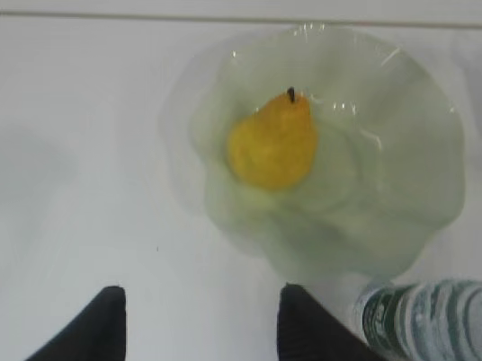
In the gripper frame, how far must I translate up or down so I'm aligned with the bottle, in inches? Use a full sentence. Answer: In the wrist view, the vertical jog that puts the tool tip in line with the bottle is 3.3 inches down.
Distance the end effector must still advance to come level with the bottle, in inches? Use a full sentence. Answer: The approach depth from the fingertips to the bottle is about 4.3 inches.
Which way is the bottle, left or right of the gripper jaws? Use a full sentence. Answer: From the hand's current position, the bottle is to the right.
